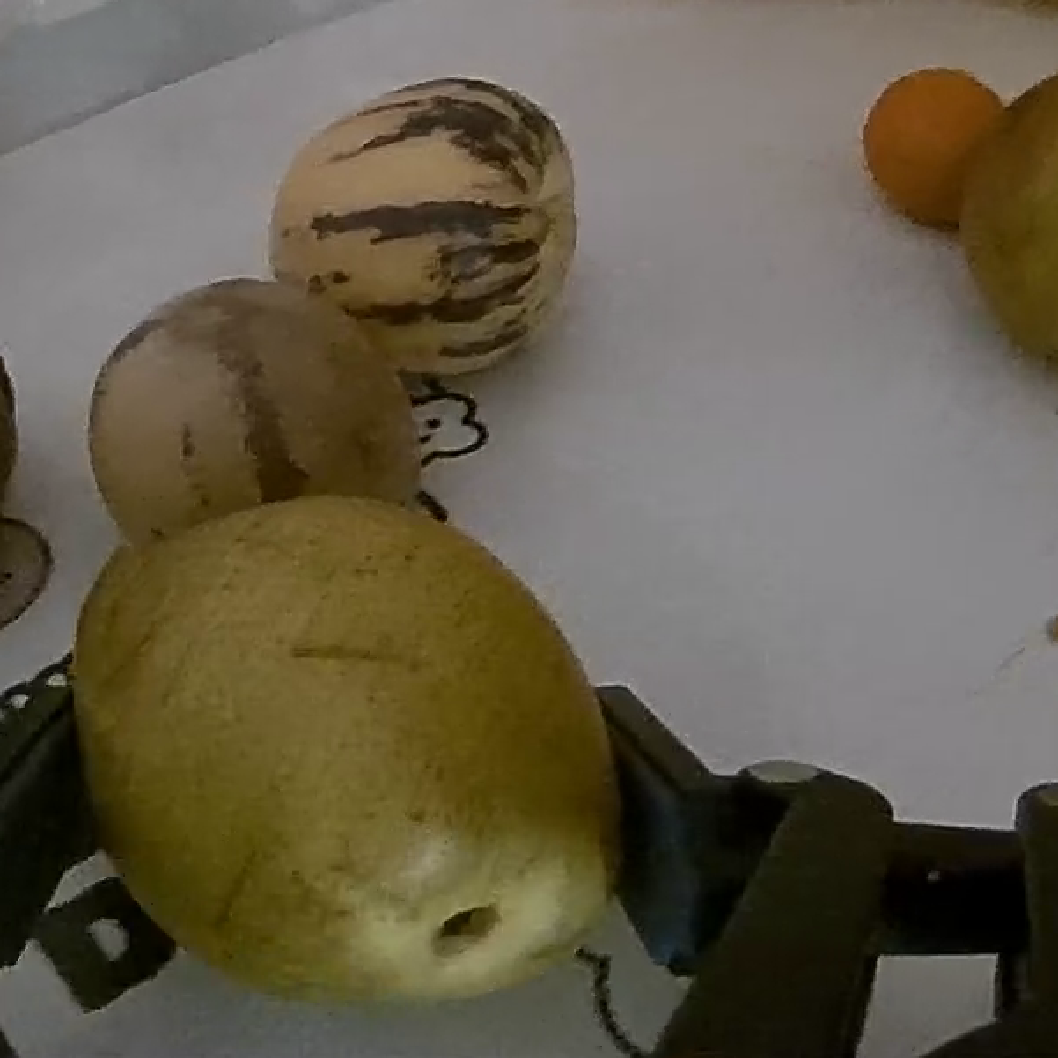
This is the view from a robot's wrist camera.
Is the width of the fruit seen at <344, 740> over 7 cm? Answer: no
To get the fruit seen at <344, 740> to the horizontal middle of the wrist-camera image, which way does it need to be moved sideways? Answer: right
